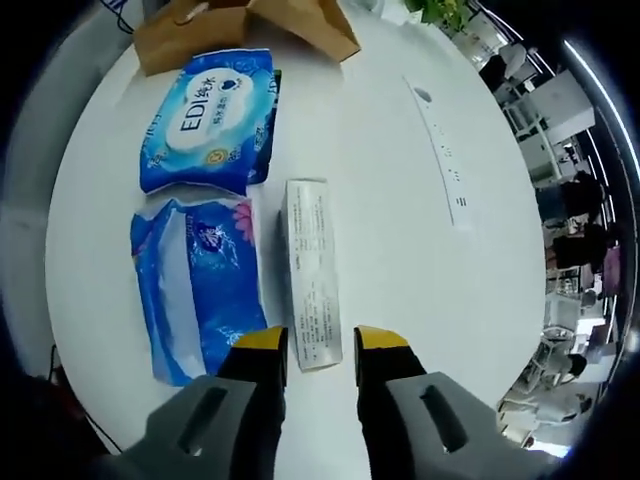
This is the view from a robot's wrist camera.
Query: Should a rope on the blue wipes pack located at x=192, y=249 be pulled leftwards to centre it in the frame?
Result: no
Query: In a per-half count of items, which half's total, left or right, does the blue wipes pack add to?
Result: left
